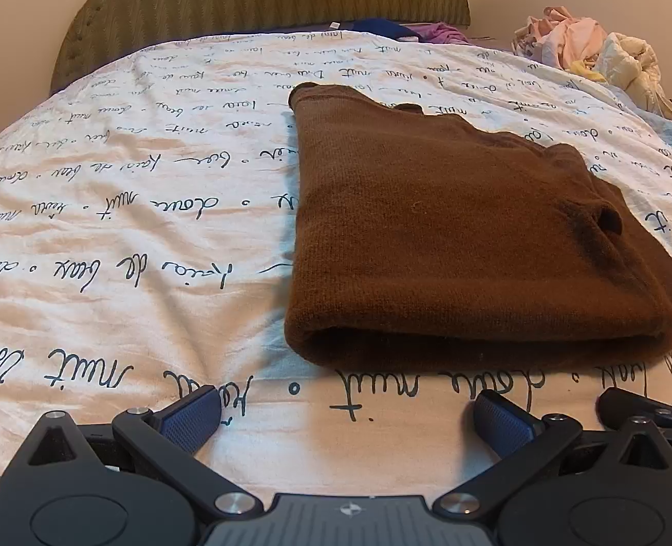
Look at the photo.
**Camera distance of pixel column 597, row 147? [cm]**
~34.2 centimeters

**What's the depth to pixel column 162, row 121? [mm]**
~331 millimeters

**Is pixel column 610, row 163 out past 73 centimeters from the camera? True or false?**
False

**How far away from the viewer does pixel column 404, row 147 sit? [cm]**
~21.8 centimeters

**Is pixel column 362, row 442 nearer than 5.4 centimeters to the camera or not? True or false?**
False

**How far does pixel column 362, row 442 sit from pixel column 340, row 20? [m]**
~1.588 meters

